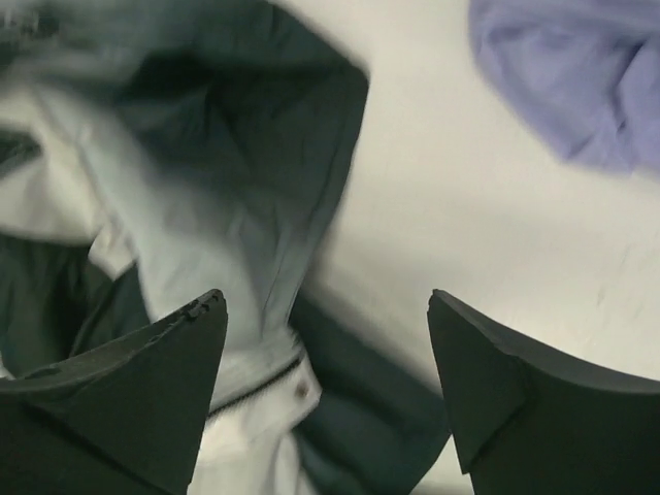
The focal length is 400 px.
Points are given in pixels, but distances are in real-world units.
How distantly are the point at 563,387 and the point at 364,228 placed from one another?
0.349 metres

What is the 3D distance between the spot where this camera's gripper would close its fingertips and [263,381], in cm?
15.7

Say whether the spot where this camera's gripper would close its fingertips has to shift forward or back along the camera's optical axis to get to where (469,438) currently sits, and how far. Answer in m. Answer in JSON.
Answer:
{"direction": "back", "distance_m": 0.042}

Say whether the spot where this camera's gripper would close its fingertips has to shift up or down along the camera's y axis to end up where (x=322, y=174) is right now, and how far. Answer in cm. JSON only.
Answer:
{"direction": "up", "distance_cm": 9.1}

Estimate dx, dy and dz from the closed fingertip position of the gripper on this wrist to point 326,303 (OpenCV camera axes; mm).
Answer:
(-4, 37, 263)

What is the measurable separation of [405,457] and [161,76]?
0.400 m

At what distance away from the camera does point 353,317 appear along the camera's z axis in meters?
0.403

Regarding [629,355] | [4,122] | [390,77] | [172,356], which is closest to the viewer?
[172,356]

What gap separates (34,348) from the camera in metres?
0.271

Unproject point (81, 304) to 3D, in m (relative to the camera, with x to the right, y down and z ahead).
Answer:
(-0.177, 0.039, 0.282)

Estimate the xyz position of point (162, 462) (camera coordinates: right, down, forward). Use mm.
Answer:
(-40, 50, 93)

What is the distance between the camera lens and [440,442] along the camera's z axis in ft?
1.175

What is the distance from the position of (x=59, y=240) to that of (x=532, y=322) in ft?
1.263

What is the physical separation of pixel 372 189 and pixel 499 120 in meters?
0.139

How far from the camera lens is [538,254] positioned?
0.364 metres

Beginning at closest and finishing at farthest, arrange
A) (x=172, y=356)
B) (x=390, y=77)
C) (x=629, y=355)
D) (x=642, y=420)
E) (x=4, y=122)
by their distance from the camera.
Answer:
(x=642, y=420) < (x=172, y=356) < (x=4, y=122) < (x=629, y=355) < (x=390, y=77)

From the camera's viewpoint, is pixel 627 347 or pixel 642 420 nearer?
pixel 642 420

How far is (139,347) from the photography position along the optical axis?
0.294 ft

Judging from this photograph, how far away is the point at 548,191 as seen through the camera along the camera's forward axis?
1.206 ft

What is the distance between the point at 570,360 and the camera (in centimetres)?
8.4

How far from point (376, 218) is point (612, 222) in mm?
210

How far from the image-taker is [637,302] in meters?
0.339

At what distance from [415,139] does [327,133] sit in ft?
0.293

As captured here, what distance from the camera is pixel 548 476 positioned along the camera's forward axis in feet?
0.238

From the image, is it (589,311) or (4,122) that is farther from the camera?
(589,311)

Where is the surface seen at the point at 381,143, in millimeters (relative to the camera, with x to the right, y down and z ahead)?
(51, -110, 416)

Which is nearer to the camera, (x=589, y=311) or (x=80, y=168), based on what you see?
(x=80, y=168)
